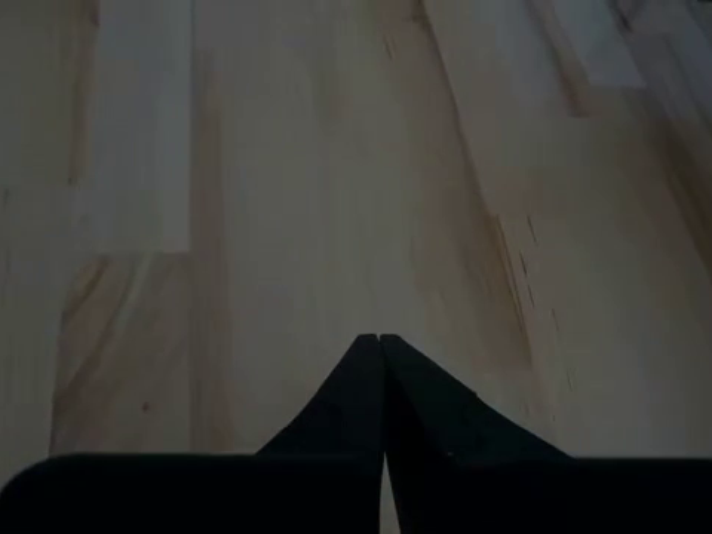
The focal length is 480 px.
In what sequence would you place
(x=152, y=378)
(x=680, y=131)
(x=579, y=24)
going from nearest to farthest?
(x=152, y=378)
(x=680, y=131)
(x=579, y=24)

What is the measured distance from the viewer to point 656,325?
228 millimetres

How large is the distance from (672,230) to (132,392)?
0.268 metres

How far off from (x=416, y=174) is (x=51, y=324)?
16.9 cm

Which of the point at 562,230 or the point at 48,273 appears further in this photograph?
the point at 562,230

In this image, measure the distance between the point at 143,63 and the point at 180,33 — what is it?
2.8cm

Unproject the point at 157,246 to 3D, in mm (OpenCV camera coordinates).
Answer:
(-81, -8, 192)

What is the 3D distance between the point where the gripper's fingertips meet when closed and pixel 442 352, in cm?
9.6

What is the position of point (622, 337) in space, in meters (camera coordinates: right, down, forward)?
(0.119, 0.032, 0.221)

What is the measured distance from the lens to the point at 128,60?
23.1 centimetres

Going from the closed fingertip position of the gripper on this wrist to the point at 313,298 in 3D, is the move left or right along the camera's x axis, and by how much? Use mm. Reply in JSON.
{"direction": "left", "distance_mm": 23}

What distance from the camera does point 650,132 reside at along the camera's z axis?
288 millimetres

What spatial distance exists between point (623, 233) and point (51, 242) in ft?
0.866

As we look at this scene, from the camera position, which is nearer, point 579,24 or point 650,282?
point 650,282

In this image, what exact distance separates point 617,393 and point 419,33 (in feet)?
0.719

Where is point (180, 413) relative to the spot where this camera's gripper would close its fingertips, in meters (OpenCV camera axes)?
(-0.067, 0.033, 0.057)

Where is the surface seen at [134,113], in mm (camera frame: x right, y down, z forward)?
(-103, -71, 218)

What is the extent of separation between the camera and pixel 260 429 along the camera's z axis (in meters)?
0.170

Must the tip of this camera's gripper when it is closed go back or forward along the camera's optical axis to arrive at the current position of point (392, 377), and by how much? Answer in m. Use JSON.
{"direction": "back", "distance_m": 0.028}

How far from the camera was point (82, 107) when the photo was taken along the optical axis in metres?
0.214

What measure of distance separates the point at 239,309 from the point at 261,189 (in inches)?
2.29

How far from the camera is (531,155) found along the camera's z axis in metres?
0.260

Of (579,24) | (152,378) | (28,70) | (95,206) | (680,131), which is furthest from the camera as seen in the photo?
(579,24)

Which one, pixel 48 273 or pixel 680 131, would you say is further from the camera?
pixel 680 131

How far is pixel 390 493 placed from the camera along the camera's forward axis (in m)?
0.170

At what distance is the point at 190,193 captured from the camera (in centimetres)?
20.6

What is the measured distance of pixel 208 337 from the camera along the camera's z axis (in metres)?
0.181
